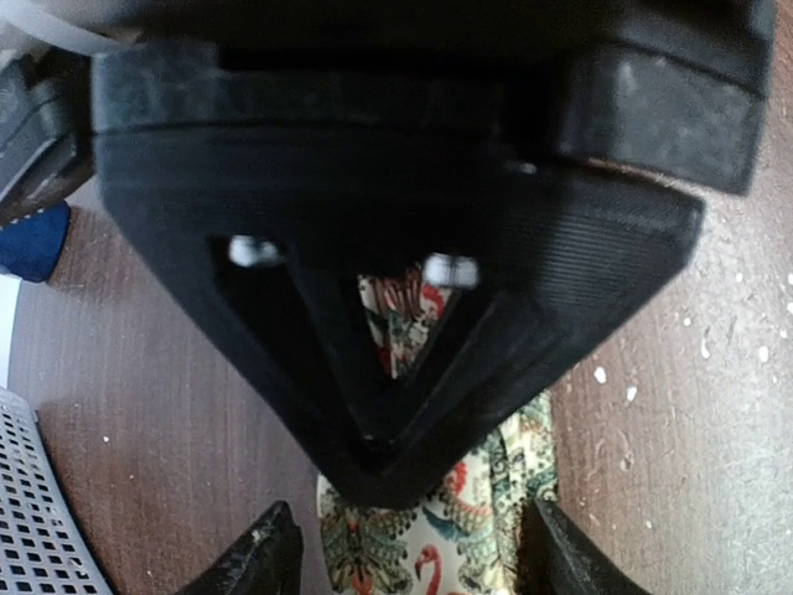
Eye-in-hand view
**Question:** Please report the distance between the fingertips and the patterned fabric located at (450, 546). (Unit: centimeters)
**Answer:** 1.3 cm.

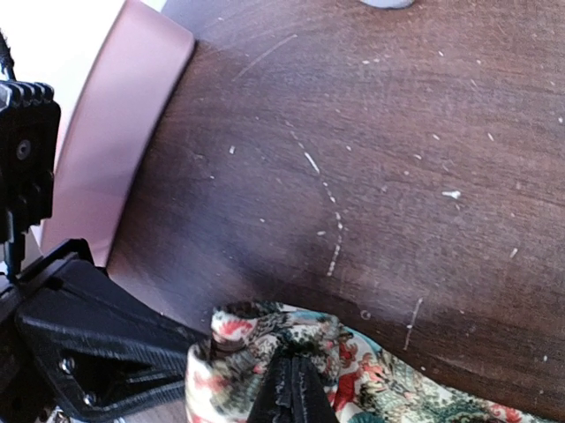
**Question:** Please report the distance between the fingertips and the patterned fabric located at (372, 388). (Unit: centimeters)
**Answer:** 2.8 cm.

